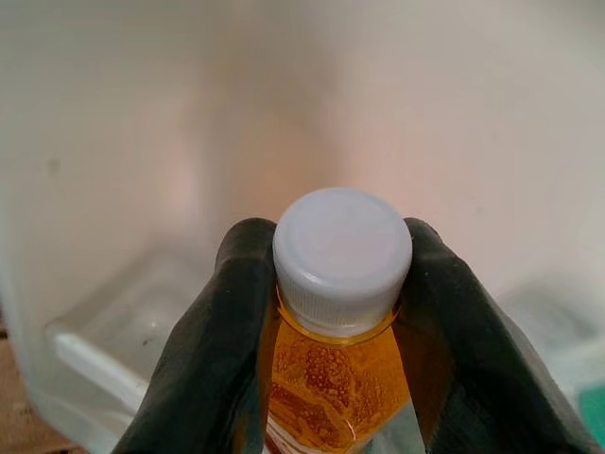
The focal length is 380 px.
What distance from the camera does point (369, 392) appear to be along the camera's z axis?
10.2 cm

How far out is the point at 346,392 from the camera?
103 mm

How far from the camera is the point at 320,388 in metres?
0.102

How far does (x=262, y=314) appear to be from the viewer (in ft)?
0.207

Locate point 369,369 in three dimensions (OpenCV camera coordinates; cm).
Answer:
(1.6, 3.7, 9.5)

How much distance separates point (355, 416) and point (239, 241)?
0.208ft

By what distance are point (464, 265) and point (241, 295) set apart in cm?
4.2

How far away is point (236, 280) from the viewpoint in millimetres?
67

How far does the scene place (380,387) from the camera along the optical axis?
0.100 metres

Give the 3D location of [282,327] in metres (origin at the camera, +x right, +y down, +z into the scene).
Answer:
(-0.004, 0.023, 0.084)

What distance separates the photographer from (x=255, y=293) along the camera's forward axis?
0.214ft

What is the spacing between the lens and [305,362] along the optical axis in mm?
96

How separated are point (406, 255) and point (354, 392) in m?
0.048

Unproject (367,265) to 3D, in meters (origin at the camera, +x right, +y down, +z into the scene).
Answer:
(0.012, 0.008, 0.073)

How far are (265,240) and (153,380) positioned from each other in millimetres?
33

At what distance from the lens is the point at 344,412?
0.347 ft
